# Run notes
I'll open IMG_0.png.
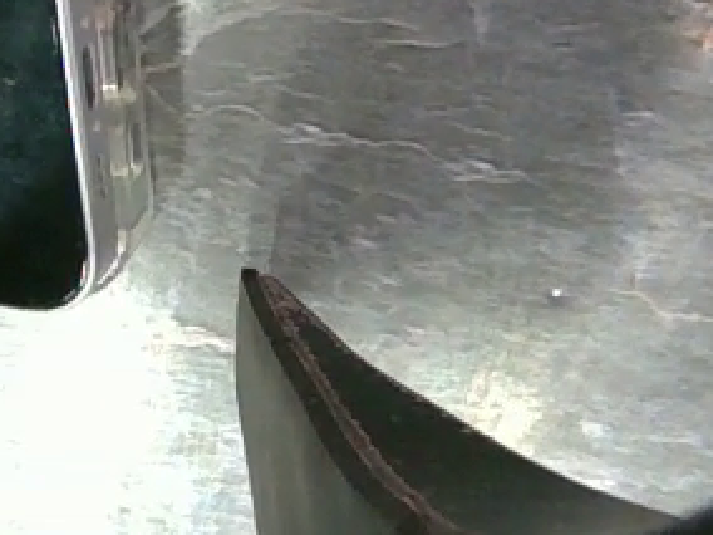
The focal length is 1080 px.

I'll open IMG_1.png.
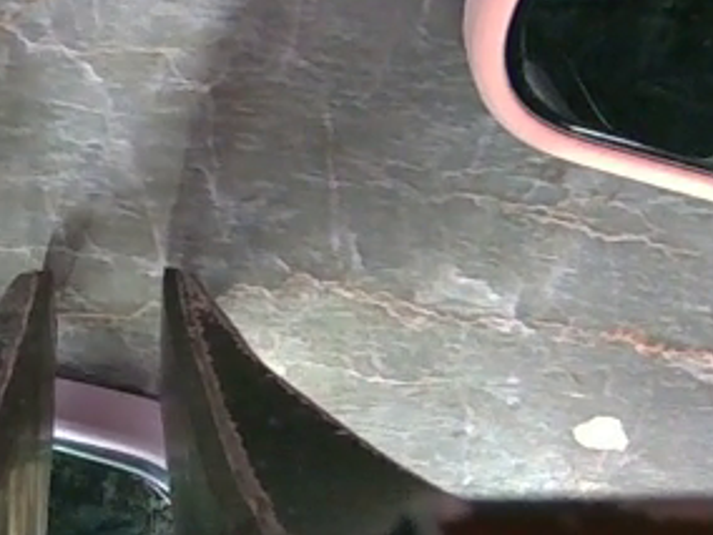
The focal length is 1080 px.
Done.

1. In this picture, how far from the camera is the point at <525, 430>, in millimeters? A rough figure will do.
164
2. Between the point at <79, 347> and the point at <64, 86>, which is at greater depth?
point at <79, 347>
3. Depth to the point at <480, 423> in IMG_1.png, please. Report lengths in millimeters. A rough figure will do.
163
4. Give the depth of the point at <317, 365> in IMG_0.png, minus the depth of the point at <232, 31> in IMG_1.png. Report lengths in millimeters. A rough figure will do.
-20
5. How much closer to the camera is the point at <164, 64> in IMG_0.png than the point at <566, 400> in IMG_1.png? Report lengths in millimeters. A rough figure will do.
21
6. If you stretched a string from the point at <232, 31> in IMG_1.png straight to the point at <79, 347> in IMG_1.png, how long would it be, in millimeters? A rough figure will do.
55
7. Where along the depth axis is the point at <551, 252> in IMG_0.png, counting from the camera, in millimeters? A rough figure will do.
146
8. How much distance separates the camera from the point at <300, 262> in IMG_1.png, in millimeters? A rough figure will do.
148
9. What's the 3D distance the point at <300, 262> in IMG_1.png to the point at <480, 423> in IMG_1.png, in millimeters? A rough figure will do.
37
